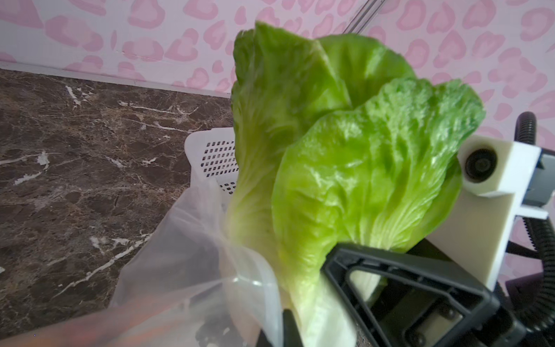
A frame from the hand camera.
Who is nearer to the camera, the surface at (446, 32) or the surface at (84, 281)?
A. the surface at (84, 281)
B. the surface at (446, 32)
A

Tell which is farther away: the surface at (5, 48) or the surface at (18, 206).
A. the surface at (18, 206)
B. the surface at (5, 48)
B

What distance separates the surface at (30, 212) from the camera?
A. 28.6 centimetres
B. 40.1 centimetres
A

